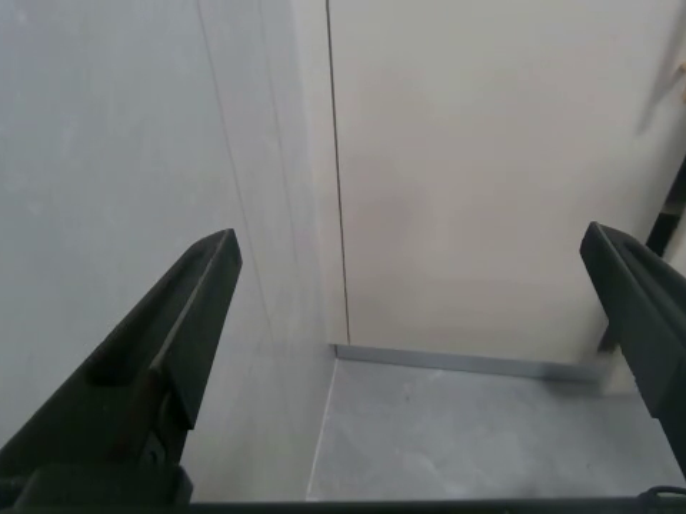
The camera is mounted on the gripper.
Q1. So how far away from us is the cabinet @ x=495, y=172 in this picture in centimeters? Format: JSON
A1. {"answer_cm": 53.7}

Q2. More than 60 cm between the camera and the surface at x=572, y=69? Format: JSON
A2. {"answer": false}

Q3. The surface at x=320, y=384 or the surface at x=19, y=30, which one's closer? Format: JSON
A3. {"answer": "surface at x=19, y=30"}

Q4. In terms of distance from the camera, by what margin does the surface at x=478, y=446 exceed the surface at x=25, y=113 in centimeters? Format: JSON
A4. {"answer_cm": 56.6}

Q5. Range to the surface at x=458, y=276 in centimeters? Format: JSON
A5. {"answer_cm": 64.7}

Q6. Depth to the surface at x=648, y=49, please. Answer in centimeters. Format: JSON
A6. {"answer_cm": 43.0}

